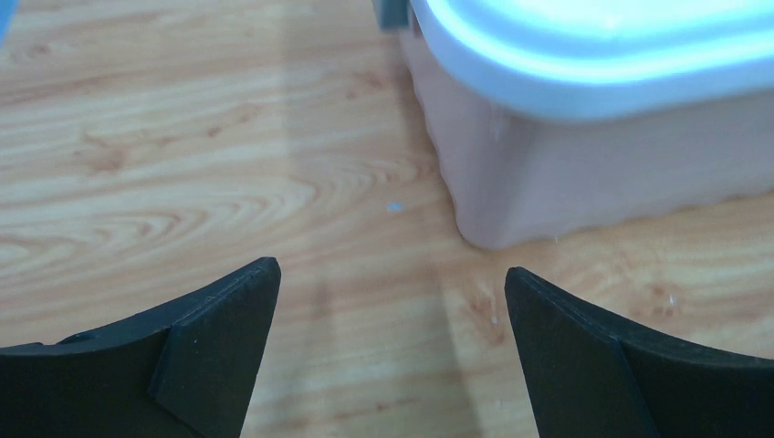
How far is the white lid from where the fingertips are? No need to be exact.
Looks like 9 cm.
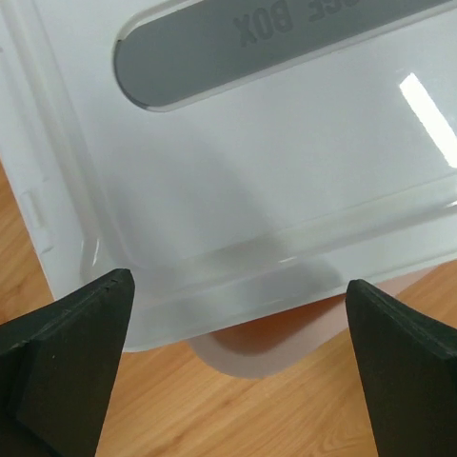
How far is the lid from where the fingertips are? No need to be exact.
Looks like 5 cm.
